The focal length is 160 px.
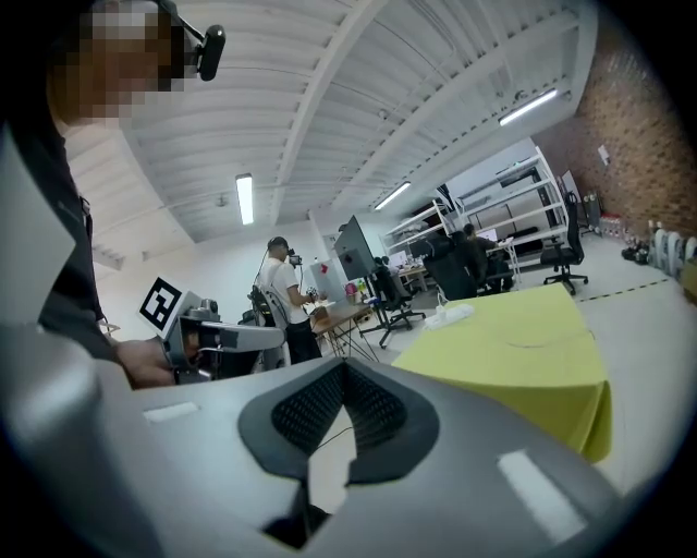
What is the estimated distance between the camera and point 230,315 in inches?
99.91

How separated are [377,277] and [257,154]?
2.31 m

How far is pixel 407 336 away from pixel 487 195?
432.2 cm

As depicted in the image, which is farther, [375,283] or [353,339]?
[353,339]

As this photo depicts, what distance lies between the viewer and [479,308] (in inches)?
24.07

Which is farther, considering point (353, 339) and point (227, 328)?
point (353, 339)

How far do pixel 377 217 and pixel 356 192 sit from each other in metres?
1.43

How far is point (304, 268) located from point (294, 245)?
544mm

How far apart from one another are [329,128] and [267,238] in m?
2.36

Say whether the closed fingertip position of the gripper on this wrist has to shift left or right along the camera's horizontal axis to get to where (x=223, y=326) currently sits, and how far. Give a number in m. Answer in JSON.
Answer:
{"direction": "left", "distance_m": 0.142}

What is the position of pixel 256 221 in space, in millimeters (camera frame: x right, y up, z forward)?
(-1927, 1130, 3110)

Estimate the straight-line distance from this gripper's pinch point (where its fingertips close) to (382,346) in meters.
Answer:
2.11

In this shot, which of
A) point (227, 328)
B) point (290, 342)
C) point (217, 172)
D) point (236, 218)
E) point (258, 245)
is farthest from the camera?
point (258, 245)

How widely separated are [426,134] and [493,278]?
2.68m

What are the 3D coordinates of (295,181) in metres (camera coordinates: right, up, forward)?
(-0.878, 1.581, 2.474)

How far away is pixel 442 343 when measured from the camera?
515mm

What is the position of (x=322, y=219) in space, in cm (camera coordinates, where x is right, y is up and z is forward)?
(-58.4, 130.7, 370.6)

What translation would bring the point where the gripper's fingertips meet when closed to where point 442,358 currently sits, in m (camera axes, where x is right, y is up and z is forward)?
(0.309, -0.210, 0.340)

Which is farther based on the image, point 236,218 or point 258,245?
point 258,245

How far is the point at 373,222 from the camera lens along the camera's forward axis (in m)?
4.57

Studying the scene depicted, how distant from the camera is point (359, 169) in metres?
2.76

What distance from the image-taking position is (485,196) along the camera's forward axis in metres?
3.34

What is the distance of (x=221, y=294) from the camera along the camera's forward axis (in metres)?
2.53

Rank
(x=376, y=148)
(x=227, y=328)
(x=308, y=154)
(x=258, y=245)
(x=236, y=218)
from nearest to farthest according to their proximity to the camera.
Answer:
1. (x=227, y=328)
2. (x=308, y=154)
3. (x=376, y=148)
4. (x=236, y=218)
5. (x=258, y=245)

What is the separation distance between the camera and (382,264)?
234.6 cm

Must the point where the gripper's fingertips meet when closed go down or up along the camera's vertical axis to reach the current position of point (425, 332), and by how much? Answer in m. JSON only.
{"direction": "down", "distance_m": 0.195}

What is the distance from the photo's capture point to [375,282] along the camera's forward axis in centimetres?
233.7
